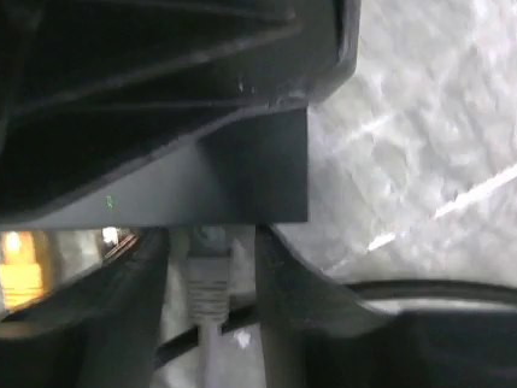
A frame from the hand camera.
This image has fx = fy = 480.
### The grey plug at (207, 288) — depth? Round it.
6in

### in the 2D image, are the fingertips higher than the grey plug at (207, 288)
yes

